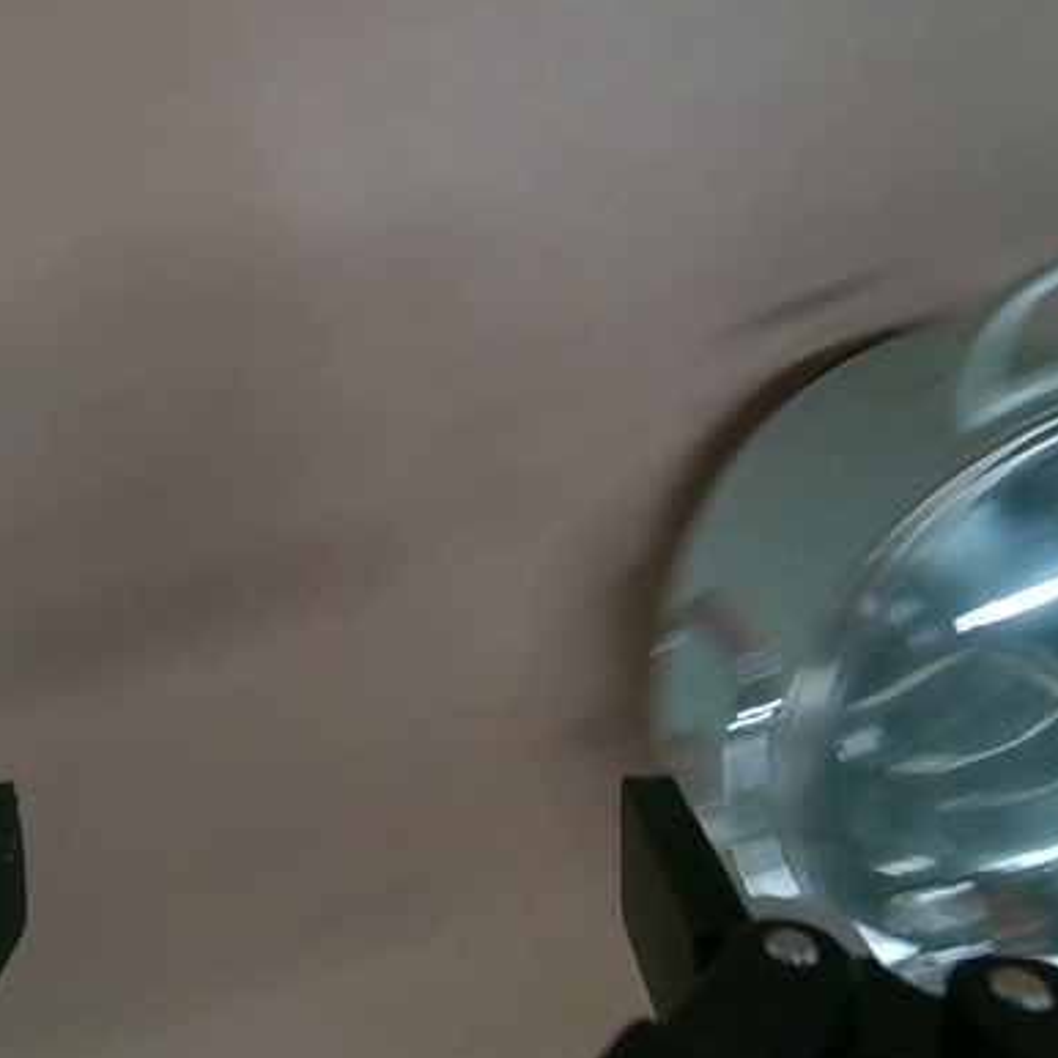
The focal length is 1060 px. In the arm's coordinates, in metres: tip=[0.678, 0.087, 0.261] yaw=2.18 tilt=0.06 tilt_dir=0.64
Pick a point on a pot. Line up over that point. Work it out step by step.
Pot: at (963, 631)
Going straight down, the gripper lands at: (358, 450)
Offset right in the image ≈ 0.218 m
Offset up in the image ≈ -0.057 m
Image right, in the arm's axes = (cos(yaw), sin(yaw)) = (cos(2.18), sin(2.18)) = (-0.572, 0.820)
Image up, in the arm's axes = (-sin(yaw), cos(yaw)) = (-0.820, -0.572)
Move = offset right · image right + offset up · image up = 0.218 · (-0.572, 0.820) + (-0.057) · (-0.820, -0.572) = (-0.078, 0.211) m
Goal = tip + move = (0.678, 0.087) + (-0.078, 0.211) = (0.600, 0.298) m
Length of the move = √((-0.078)² + 0.211²) = 0.225 m
Lined up before moving (within 0.02 m)? 0.225 ≥ 0.02, so no
